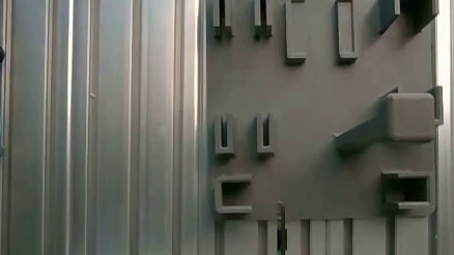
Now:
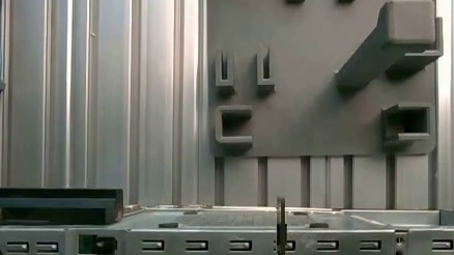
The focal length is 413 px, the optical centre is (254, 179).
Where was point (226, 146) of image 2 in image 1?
[226, 214]
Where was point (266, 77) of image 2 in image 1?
[266, 144]
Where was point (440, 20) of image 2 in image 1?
[439, 90]
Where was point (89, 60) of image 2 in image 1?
[89, 123]
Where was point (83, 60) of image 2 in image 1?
[83, 123]
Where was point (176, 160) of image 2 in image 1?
[176, 223]
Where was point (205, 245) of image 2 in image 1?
out of view
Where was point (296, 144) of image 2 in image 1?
[296, 207]
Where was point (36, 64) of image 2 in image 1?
[36, 127]
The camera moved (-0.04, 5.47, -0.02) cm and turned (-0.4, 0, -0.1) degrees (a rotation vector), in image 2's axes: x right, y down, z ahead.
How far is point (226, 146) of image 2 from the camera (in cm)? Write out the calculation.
Match in image 1: (226, 214)
Lens distortion: small
Corrected for the turn = (226, 214) rotated by (0.4, 0, 0.1) degrees = (226, 211)
Parallax in y = 211 - 146 = 65 px
Pixels from centre = 211 - 179 = 32 px
Depth = (focal length * move down - pixels from centre * move ahead) / parallax = (413 * 5.47 - 32 * (-0.02)) / 65 = (2259.11 - (-0.64)) / 65 = 2259.75 / 65 = 34.8 cm
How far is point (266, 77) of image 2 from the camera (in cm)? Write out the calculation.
Match in image 1: (266, 144)
Lens distortion: small
Corrected for the turn = (266, 144) rotated by (0.4, 0, 0.1) degrees = (266, 141)
Parallax in y = 141 - 77 = 64 px
Pixels from centre = 141 - 179 = -38 px
Depth = (focal length * move down - pixels from centre * move ahead) / parallax = (413 * 5.47 - (-38) * (-0.02)) / 64 = (2259.11 - 0.76) / 64 = 2258.35 / 64 = 35.3 cm
